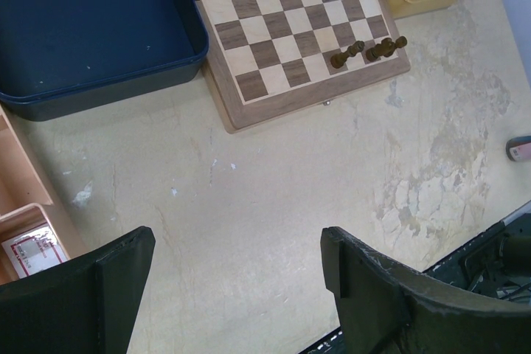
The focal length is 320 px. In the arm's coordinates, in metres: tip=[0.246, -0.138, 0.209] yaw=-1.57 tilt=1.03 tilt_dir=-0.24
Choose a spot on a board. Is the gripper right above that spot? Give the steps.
Board: pixel (277, 38)
Spot straight below the gripper: (178, 231)
Gap right in the image ~ 0.098 m
Gap up in the image ~ 0.222 m
Image right, in the arm's axes = (cos(yaw), sin(yaw)) = (cos(-1.57), sin(-1.57)) = (0.001, -1.000)
Image up, in the arm's axes = (-sin(yaw), cos(yaw)) = (1.000, 0.001)
Move = gap right * image right + gap up * image up = 0.098 * (0.001, -1.000) + 0.222 * (1.000, 0.001) = (0.222, -0.098) m
Target = tip + move = (0.246, -0.138) + (0.222, -0.098) = (0.468, -0.236) m
Distance to move = sqrt(0.222**2 + (-0.098)**2) = 0.243 m
Lined up (within 0.02 m)? 0.243 >= 0.02, so no
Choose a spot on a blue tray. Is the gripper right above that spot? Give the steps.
Blue tray: pixel (76, 54)
Spot straight below the gripper: (178, 231)
Gap right in the image ~ -0.108 m
Gap up in the image ~ 0.170 m
Image right, in the arm's axes = (cos(yaw), sin(yaw)) = (cos(-1.57), sin(-1.57)) = (0.001, -1.000)
Image up, in the arm's axes = (-sin(yaw), cos(yaw)) = (1.000, 0.001)
Move = gap right * image right + gap up * image up = -0.108 * (0.001, -1.000) + 0.170 * (1.000, 0.001) = (0.170, 0.108) m
Target = tip + move = (0.246, -0.138) + (0.170, 0.108) = (0.416, -0.030) m
Distance to move = sqrt(0.170**2 + 0.108**2) = 0.201 m
Lined up (within 0.02 m)? 0.201 >= 0.02, so no
